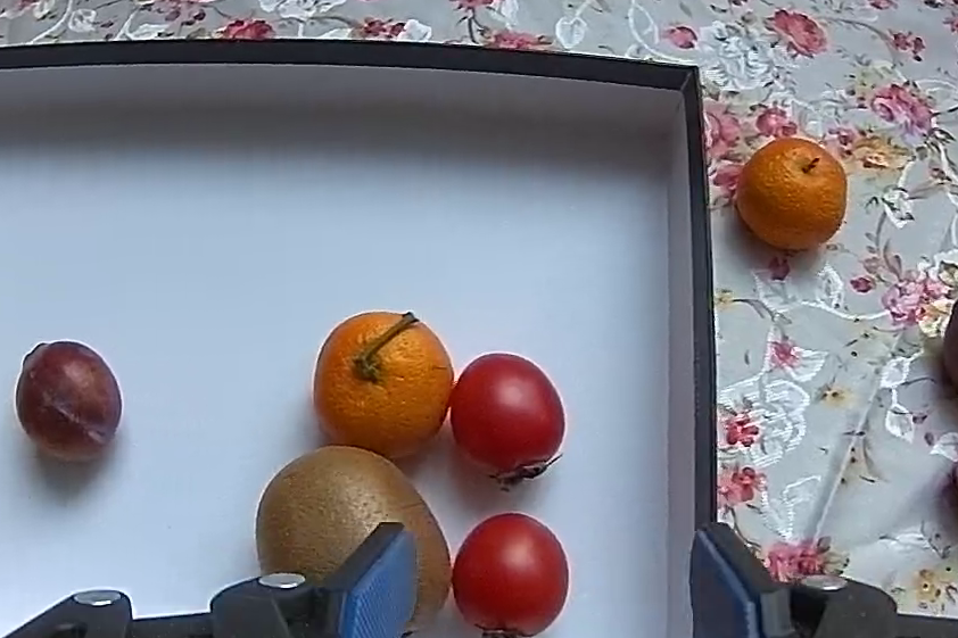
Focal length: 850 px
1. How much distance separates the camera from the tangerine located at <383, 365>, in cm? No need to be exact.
Roughly 24 cm
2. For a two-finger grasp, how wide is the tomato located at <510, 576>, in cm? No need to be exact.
Roughly 3 cm
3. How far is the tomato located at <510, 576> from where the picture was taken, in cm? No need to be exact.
Roughly 23 cm
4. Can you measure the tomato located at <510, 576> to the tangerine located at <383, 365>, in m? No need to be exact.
Roughly 0.07 m
